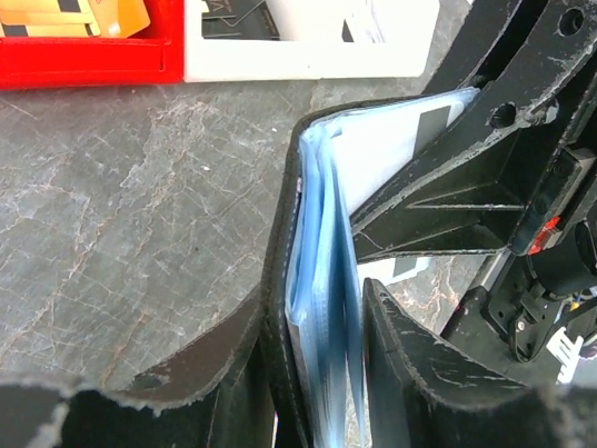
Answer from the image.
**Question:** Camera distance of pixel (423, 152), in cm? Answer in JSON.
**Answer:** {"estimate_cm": 16.9}

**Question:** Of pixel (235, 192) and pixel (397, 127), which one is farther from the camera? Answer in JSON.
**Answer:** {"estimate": "pixel (235, 192)"}

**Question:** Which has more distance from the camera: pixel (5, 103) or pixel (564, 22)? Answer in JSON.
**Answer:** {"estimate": "pixel (5, 103)"}

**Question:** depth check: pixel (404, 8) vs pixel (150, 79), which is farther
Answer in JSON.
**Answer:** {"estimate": "pixel (404, 8)"}

